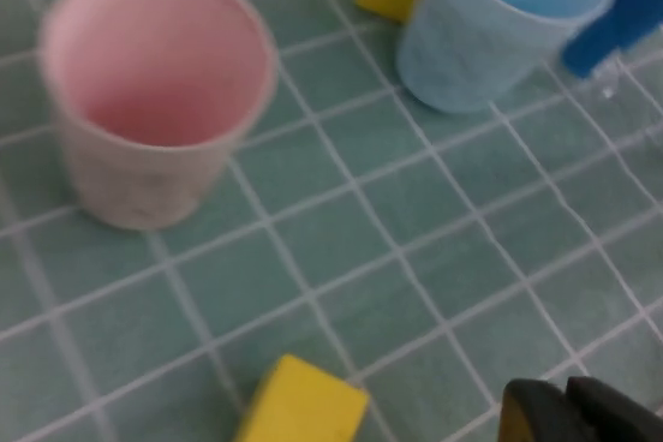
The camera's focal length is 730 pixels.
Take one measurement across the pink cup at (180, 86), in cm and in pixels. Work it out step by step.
True size ≈ 7.9 cm
Edges: (57, 119), (274, 62)
Size in pixels = √((274 - 57)² + (119 - 62)²) = 224 px
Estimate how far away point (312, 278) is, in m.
0.342
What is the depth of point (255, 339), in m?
0.321
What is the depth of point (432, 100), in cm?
40.1
